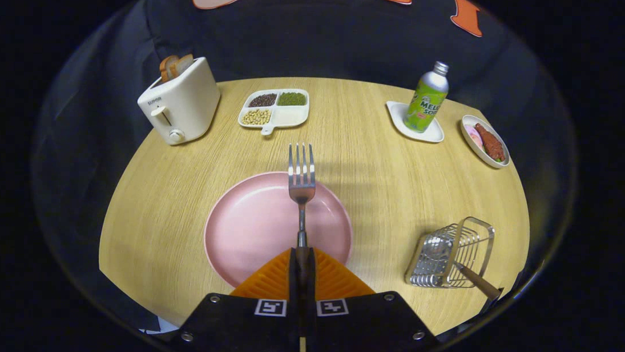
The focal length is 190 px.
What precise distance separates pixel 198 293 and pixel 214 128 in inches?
16.03

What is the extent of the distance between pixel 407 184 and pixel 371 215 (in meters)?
0.098

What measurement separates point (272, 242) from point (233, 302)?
0.632ft

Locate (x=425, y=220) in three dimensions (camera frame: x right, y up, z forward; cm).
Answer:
(19.0, -8.6, 26.4)

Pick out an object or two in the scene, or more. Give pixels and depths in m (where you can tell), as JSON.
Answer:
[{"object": "white toaster", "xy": [181, 104], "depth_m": 0.272}, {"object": "round table", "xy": [161, 218], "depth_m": 0.262}, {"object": "pink plate", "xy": [252, 230], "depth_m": 0.256}, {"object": "steel fork", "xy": [302, 181]}, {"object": "wire cutlery holder", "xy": [449, 255]}, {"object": "wooden-handled utensil", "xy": [478, 283]}]

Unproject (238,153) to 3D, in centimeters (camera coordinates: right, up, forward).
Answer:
(-14.6, 5.2, 35.1)

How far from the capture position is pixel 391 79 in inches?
21.08

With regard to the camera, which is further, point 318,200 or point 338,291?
point 318,200

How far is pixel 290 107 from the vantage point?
41.0 cm

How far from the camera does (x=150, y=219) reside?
25.8 cm

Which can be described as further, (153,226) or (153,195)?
(153,195)

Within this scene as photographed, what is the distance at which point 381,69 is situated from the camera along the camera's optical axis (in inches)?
20.05

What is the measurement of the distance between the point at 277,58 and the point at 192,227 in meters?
0.647

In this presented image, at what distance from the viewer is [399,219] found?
0.883 feet

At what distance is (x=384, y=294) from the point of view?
0.220ft

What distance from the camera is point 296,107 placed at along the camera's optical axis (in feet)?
1.344

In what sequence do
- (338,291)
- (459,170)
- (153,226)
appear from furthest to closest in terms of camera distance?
(459,170), (153,226), (338,291)

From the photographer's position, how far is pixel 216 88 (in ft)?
1.399
